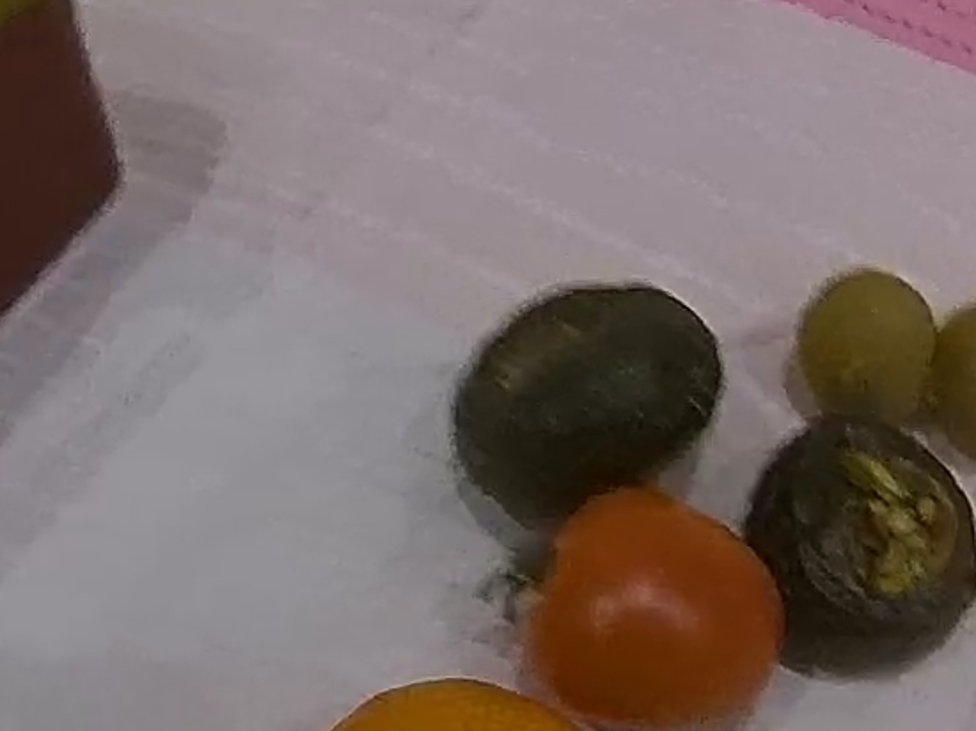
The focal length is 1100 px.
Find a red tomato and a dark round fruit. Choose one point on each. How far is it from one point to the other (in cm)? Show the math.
Red tomato: pixel (657, 618), depth: about 13.1 cm
Dark round fruit: pixel (865, 531), depth: about 14.3 cm
Offset across the image: about 3.3 cm
Depth offset = 14.3 - 13.1 = 1.2 cm
Straight-line distance = sqrt(offset across the image^2 + depth offset^2) = sqrt(3.3^2 + 1.2^2) = 3.5 cm
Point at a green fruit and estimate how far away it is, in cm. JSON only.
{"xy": [865, 330], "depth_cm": 16.3}
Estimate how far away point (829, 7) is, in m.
0.24
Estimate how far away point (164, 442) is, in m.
0.18
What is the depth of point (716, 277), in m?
0.19
